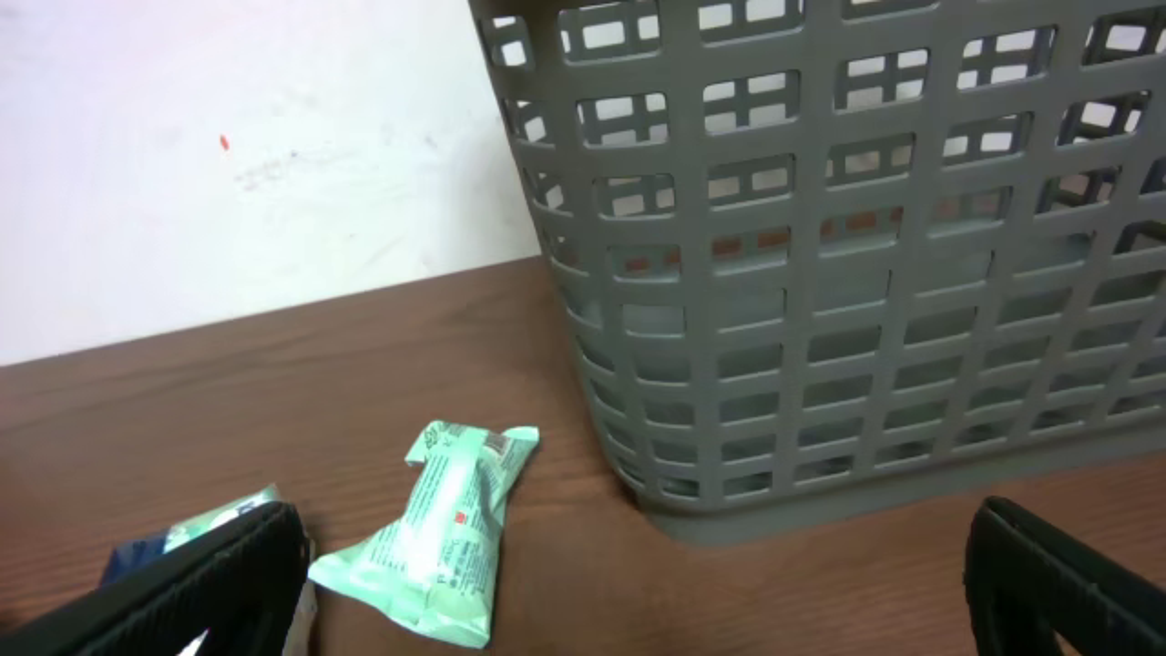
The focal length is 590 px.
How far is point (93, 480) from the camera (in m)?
0.406
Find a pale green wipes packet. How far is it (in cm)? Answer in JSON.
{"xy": [419, 571], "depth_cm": 26.6}
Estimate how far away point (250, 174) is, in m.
0.537
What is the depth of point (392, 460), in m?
0.379
